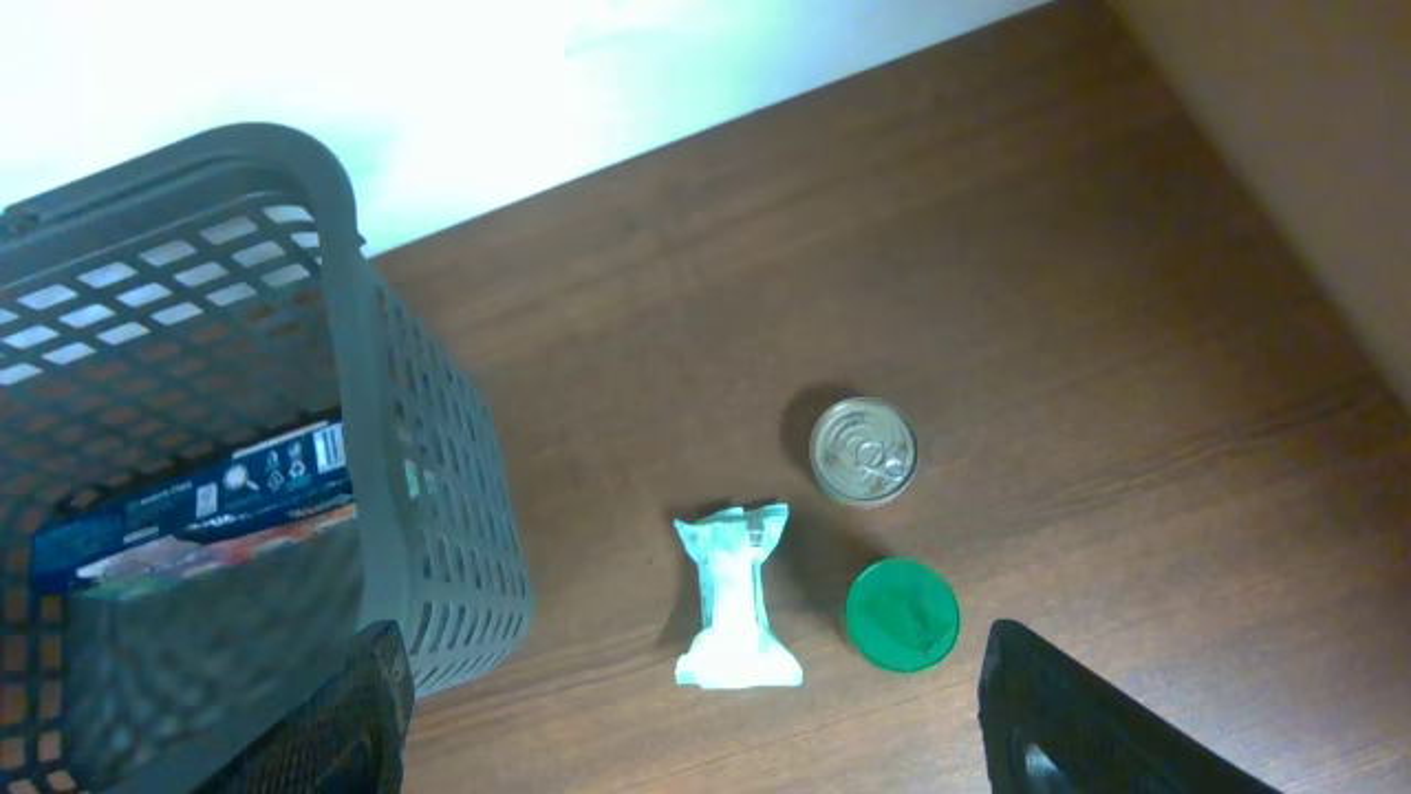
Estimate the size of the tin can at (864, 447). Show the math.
Real size ≈ 7.6 cm
Edges: (864, 398), (864, 506)
Apparent size = 506 - 398 = 108 px
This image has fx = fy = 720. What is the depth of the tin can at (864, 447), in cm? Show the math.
Depth = focal length × real size / apparent size = 720 × 7.6 / 108 = 50.7 cm
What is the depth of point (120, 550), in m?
0.480
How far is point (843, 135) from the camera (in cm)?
62.6
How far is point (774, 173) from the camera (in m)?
0.623
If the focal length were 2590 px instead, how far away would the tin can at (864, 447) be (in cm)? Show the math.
Depth = focal length × real size / apparent size = 2590 × 7.6 / 108 = 182.3 cm
